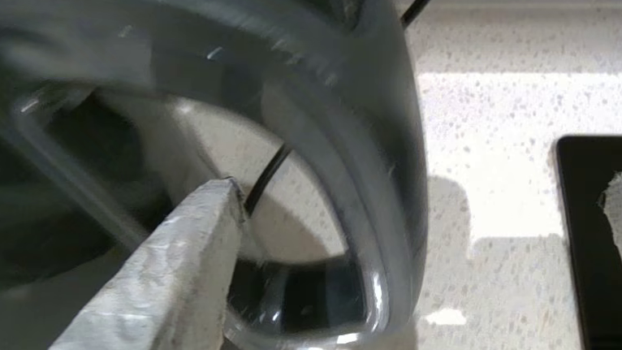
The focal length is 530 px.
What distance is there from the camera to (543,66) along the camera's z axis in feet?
1.112

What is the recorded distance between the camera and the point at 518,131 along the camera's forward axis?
12.96 inches

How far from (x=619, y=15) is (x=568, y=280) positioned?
6.62 inches

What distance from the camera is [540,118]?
33.1cm

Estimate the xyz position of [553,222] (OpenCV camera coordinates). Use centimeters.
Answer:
(14.1, 2.7, 29.2)

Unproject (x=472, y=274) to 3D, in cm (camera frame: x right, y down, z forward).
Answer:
(9.0, 5.5, 28.3)

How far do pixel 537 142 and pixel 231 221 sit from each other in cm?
26.1

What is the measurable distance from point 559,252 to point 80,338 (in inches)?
10.42

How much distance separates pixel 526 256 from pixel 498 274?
0.020 metres

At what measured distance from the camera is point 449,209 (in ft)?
1.005

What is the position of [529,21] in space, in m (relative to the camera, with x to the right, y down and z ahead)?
(0.137, -0.096, 0.323)

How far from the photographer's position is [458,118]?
34.0 cm

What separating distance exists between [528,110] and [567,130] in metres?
0.028

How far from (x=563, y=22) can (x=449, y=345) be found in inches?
8.29

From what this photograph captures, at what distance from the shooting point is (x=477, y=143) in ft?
1.077

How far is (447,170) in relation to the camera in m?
0.321

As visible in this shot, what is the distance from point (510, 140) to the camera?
0.326 meters

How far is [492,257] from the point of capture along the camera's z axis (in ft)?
0.940
